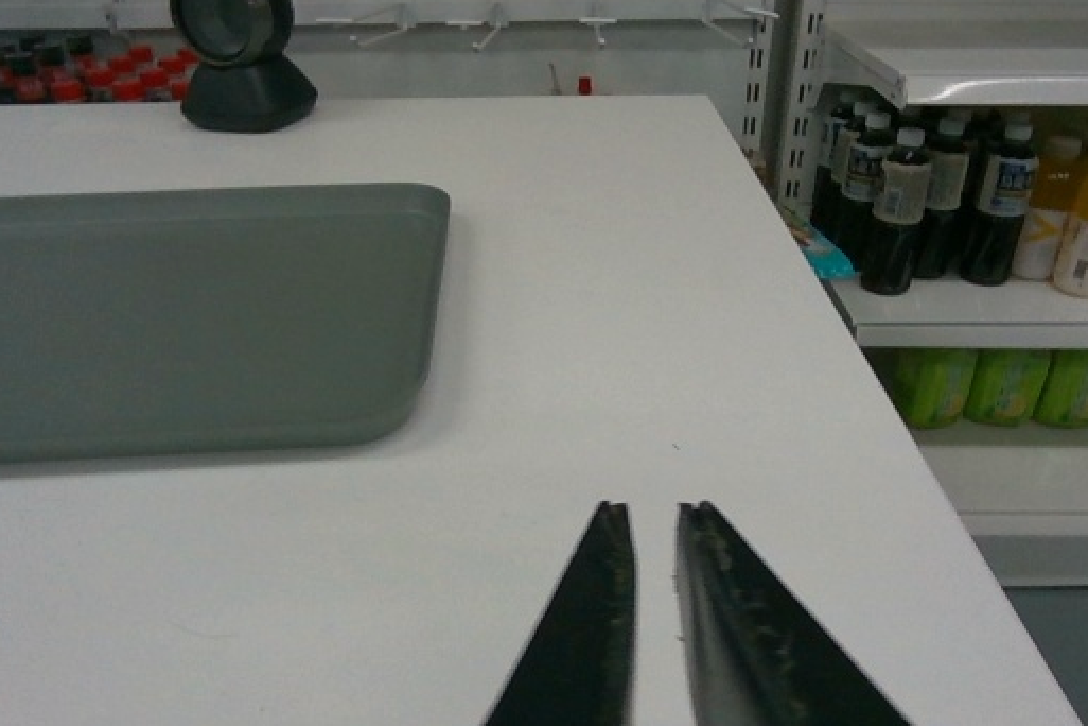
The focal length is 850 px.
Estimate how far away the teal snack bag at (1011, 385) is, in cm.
125.7
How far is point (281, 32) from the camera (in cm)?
68.7
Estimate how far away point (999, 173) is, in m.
1.059
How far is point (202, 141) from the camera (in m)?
0.684
